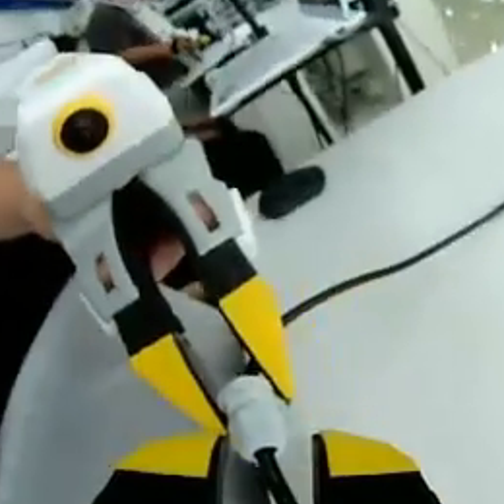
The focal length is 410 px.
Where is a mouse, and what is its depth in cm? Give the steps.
Pixel: (301, 185)
Endpoints: (260, 212), (321, 171)
Apparent size = √((321 − 260)² + (212 − 171)²) = 73 px
Actual size ≈ 9.6 cm
Distance = focal length × actual size ÷ apparent size = 410 × 9.6 ÷ 73 = 53.9 cm
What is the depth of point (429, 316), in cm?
29.5
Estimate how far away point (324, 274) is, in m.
0.403
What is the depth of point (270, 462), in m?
0.124
